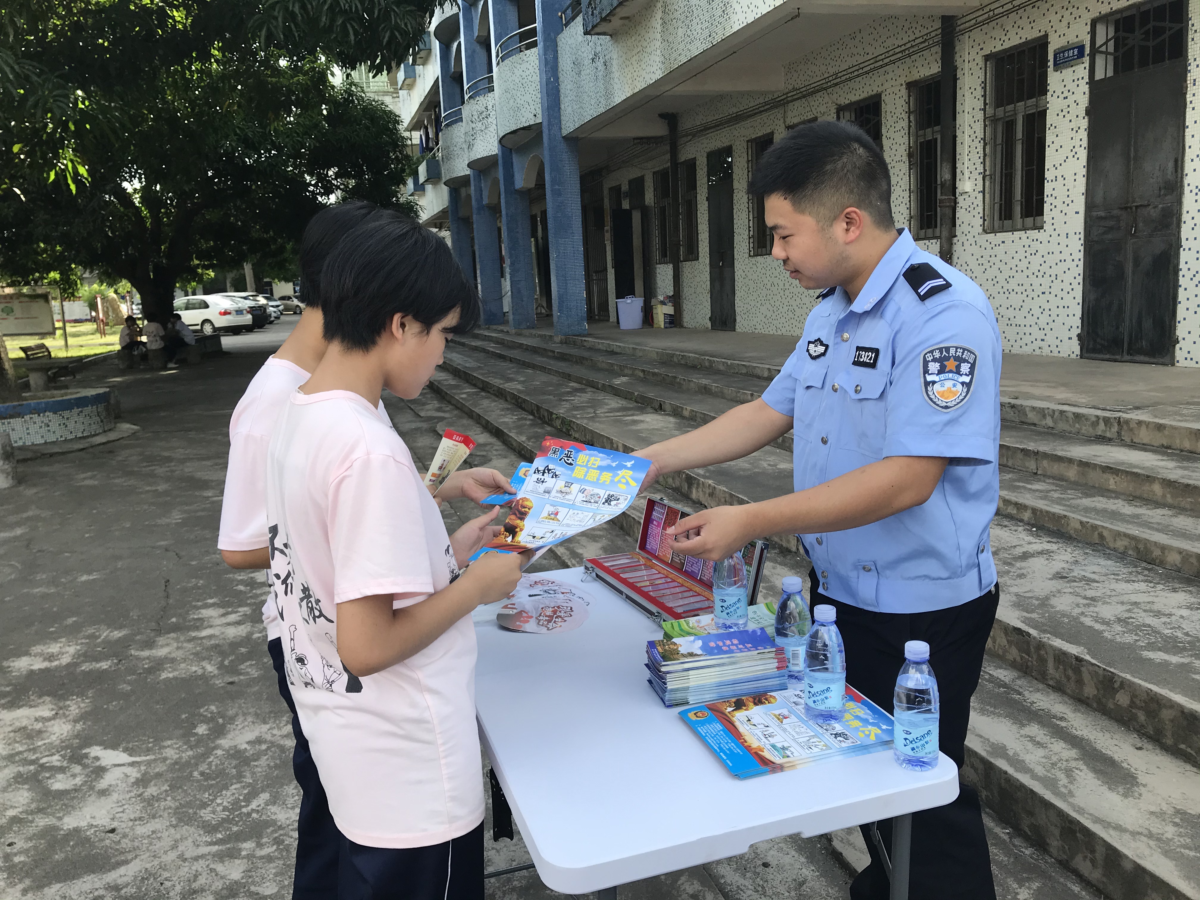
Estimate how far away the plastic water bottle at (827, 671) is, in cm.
162.2
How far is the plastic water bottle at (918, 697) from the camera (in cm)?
148.7
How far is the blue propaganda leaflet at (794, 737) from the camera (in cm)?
158.2
